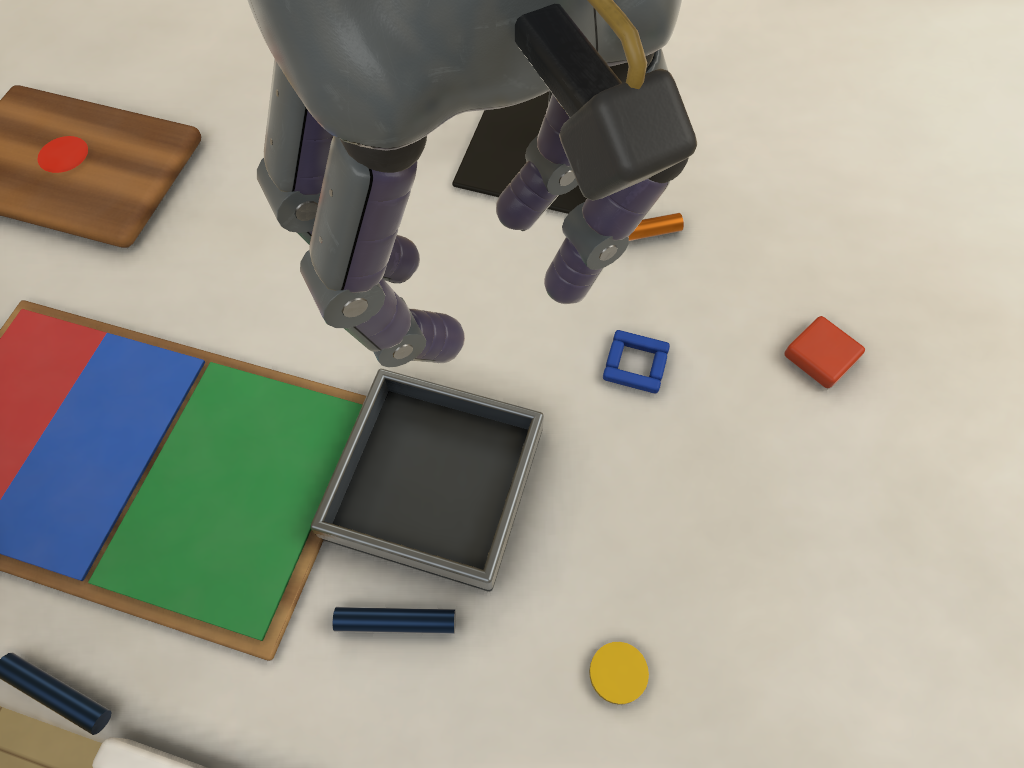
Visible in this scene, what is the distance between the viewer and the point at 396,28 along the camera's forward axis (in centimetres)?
17.0

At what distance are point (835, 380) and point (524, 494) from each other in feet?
0.83

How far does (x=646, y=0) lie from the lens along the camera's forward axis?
7.43 inches

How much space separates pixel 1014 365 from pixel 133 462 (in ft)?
2.24

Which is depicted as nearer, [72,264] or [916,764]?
[916,764]

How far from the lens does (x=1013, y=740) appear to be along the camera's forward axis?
0.48 metres

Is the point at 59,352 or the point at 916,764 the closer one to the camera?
the point at 916,764

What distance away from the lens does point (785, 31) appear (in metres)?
0.79

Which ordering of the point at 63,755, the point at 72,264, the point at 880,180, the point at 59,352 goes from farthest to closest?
the point at 63,755, the point at 880,180, the point at 72,264, the point at 59,352

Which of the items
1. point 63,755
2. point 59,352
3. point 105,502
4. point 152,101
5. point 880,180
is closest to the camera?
point 105,502

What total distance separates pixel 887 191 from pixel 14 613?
0.77 metres

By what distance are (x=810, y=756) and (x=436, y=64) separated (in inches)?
18.79

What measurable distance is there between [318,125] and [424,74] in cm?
6.9

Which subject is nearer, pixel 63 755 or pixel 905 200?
pixel 905 200

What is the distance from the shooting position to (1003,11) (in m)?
0.80

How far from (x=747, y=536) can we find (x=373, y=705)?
0.28 meters

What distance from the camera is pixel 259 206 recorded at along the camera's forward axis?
0.68 meters

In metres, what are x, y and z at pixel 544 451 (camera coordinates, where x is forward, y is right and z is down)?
(0.572, 0.024, 0.051)

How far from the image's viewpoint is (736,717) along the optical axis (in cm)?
48.8

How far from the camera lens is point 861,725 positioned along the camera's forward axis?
0.49m

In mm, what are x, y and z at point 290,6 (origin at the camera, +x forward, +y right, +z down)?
(167, -49, -83)

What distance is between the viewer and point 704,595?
0.52m

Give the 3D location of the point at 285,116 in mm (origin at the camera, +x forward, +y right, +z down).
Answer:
(231, -69, -81)
